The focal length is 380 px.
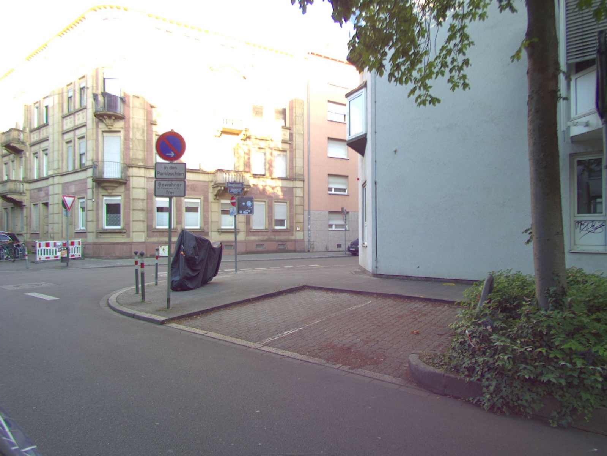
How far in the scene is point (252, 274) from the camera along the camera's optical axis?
13730mm

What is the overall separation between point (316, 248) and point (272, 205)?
15.3 feet

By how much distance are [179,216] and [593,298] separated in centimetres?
2143

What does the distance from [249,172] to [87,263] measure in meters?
10.9

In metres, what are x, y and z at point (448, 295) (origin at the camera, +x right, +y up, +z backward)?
(3.14, -1.41, -8.27)

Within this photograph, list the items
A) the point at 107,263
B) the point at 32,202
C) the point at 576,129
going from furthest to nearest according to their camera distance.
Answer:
the point at 32,202 > the point at 107,263 > the point at 576,129

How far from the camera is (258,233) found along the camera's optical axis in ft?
83.6

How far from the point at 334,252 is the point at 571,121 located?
21724mm

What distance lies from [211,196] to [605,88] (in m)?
22.2

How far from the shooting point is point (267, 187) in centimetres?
2589

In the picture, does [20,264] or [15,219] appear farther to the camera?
[15,219]

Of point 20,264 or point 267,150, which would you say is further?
point 267,150

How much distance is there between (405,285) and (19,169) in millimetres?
30690

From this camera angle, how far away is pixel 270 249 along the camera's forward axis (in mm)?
25763

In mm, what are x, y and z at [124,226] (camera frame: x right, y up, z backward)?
(-10058, 80, -21116)

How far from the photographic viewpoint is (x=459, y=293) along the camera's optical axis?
27.5 ft

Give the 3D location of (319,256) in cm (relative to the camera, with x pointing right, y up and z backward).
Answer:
(107, -187, -2597)

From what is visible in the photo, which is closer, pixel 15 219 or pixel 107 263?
pixel 107 263

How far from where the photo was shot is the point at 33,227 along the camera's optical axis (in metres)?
26.8

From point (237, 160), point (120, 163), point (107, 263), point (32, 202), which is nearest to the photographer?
point (107, 263)

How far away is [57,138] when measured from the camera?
23946mm

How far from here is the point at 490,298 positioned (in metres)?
7.92

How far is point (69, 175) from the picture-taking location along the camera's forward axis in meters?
23.2
